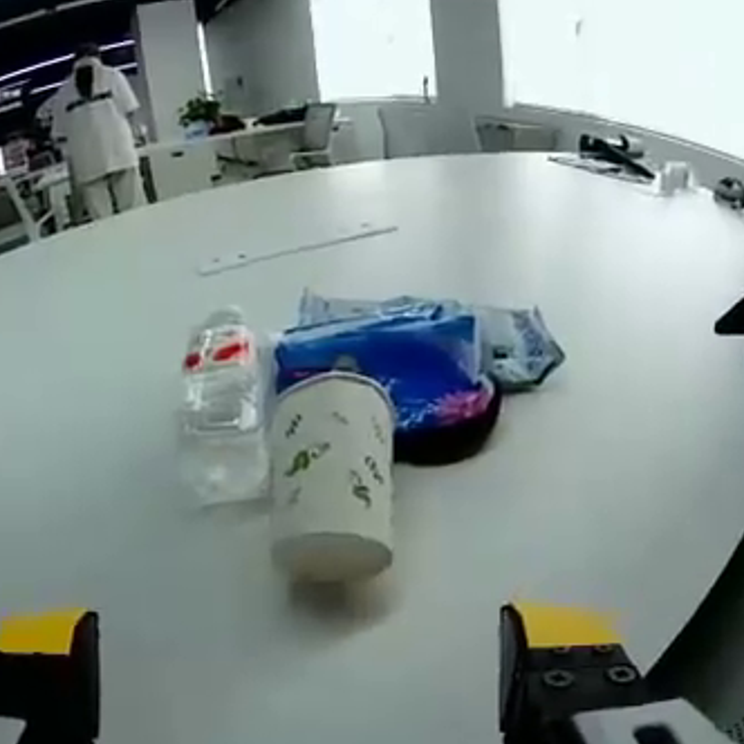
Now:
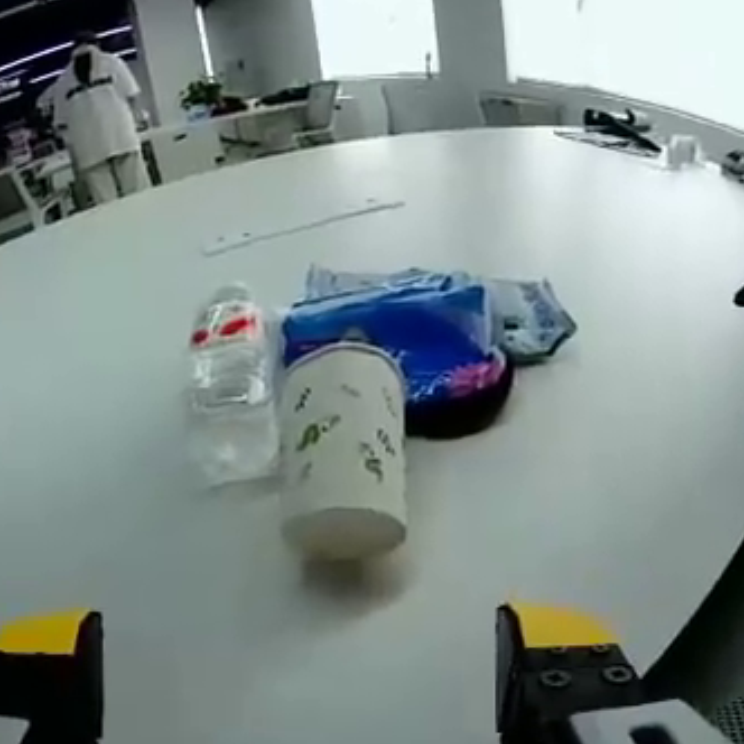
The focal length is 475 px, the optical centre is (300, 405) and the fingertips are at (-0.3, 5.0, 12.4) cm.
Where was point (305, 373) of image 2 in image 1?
[297, 400]
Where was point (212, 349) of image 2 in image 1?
[205, 373]
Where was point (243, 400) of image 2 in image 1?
[234, 425]
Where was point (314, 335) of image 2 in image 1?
[307, 362]
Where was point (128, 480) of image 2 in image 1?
[121, 497]
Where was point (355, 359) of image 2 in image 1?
[346, 388]
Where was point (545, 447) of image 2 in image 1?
[533, 472]
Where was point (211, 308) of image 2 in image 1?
[204, 332]
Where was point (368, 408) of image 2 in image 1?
[357, 436]
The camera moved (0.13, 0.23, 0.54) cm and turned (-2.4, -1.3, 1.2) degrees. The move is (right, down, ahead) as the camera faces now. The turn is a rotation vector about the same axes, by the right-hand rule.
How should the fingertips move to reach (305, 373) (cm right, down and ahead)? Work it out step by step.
Match in image 1: (297, 400)
Lens distortion: small
Corrected for the turn = (297, 400) rotated by (2.4, 1.3, -1.2) degrees = (307, 380)
Shift in y = 380 - 373 = 7 px, too small to triangulate
Depth ≈ 22.4 cm
Right of the camera = (x - centre x) · depth / focal length = (305 - 300) · 22.4 / 475 = 0.2 cm
Down from the camera = (y - centre y) · depth / focal length = (373 - 405) · 22.4 / 475 = -1.5 cm
From the fingertips = (right, down, depth) - fingertips = (0.2, -1.5, 22.4) - (-0.3, 5.0, 12.4) = (0.5, -6.5, 10.0) cm
Between the fingers? no
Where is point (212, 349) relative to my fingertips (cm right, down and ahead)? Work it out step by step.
Match in image 1: (205, 373)
Lens distortion: small
Corrected for the turn = (205, 373) rotated by (2.4, 1.3, -1.2) degrees = (215, 355)
Shift in y = 355 - 349 = 6 px, too small to triangulate
Depth ≈ 27.6 cm
Right of the camera = (x - centre x) · depth / focal length = (212 - 300) · 27.6 / 475 = -5.1 cm
Down from the camera = (y - centre y) · depth / focal length = (349 - 405) · 27.6 / 475 = -3.3 cm
From the fingertips = (right, down, depth) - fingertips = (-5.1, -3.3, 27.6) - (-0.3, 5.0, 12.4) = (-4.8, -8.3, 15.2) cm
Between the fingers? no
